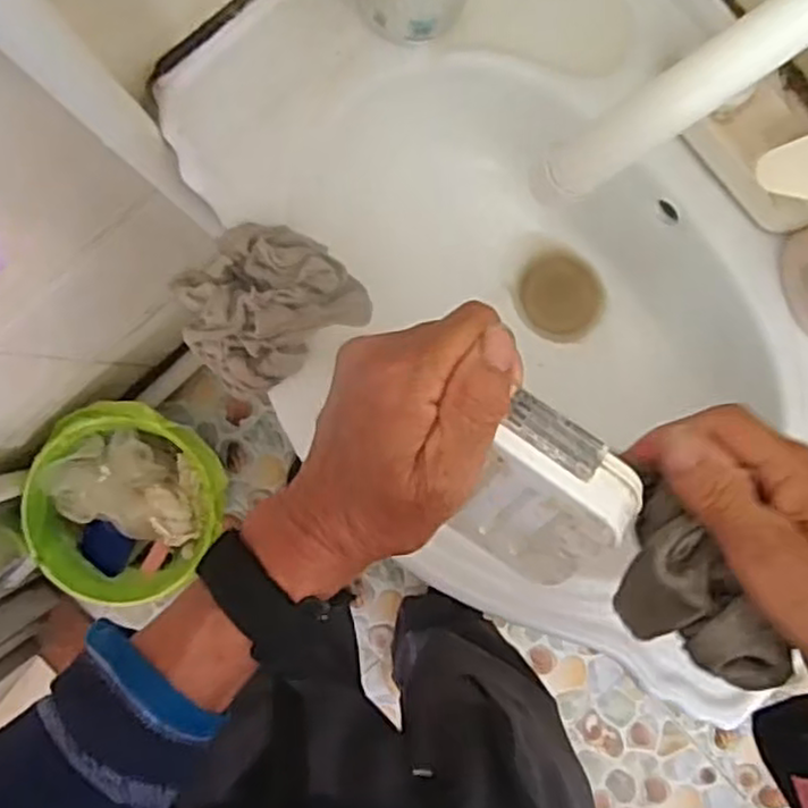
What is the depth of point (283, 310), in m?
0.474
